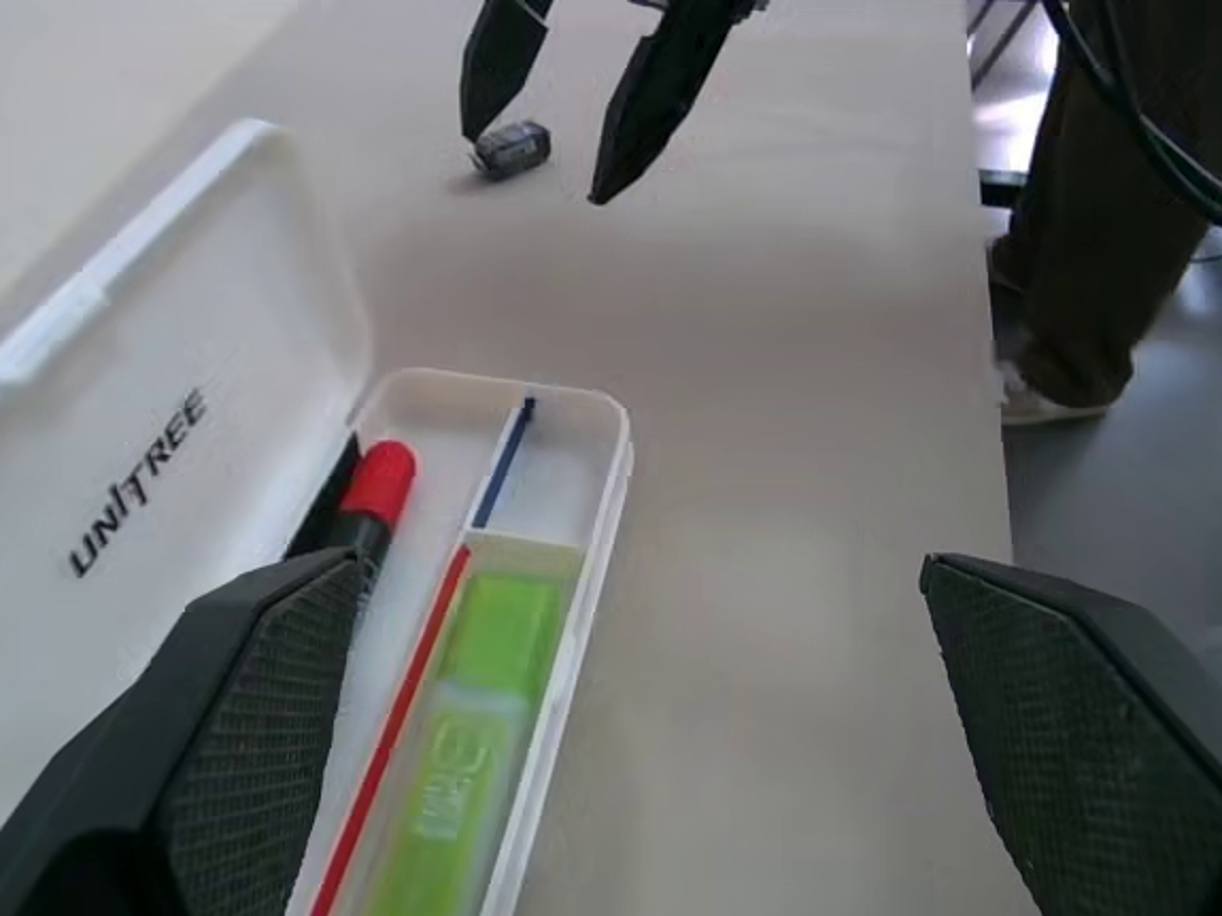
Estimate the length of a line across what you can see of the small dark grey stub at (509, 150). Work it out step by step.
True size ≈ 3.7 cm
Opposite edges: (472, 160), (549, 141)
Size in the image = √((549 − 472)² + (160 − 141)²) = 79 px
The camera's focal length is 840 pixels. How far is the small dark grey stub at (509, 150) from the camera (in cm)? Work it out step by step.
Depth = focal length × true size / size in the image = 840 × 3.7 / 79 = 39.3 cm
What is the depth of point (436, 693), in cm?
22.5
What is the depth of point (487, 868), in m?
0.196
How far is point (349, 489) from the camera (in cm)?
26.0
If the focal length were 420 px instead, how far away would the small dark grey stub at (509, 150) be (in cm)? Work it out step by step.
Depth = focal length × true size / size in the image = 420 × 3.7 / 79 = 19.7 cm
